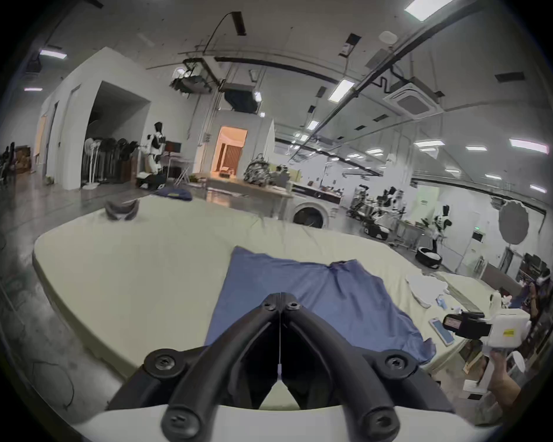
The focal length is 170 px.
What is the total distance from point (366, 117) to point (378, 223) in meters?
6.353

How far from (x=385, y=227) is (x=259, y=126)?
5.799 m

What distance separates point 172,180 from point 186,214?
16.709 feet

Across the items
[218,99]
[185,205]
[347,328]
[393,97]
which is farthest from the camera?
[218,99]

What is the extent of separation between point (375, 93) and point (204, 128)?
6896mm

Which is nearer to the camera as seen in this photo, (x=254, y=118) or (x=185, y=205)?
(x=185, y=205)

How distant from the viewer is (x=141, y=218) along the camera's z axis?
59.7cm

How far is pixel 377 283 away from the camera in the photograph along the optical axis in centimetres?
59.2

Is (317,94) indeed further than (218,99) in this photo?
Yes

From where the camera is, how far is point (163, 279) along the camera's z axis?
1.199 feet

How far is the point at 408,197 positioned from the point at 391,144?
2.515 m

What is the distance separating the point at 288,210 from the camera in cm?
181.2

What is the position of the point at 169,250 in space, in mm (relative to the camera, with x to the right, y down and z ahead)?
(-366, 99, 489)

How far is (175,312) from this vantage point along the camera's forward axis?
29.3cm

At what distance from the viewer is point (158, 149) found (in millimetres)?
2953

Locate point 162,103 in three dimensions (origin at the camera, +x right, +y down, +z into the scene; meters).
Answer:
(-3.577, -3.662, 3.546)

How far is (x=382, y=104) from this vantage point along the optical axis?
511.2 centimetres

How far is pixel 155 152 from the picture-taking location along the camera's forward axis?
2913 millimetres

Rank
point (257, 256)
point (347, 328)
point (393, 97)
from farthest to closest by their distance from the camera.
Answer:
point (393, 97), point (257, 256), point (347, 328)

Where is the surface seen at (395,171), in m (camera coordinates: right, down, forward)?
(5.047, -2.091, 5.698)

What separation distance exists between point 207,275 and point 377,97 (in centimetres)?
807.1

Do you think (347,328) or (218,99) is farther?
(218,99)

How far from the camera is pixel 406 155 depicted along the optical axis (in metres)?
5.444
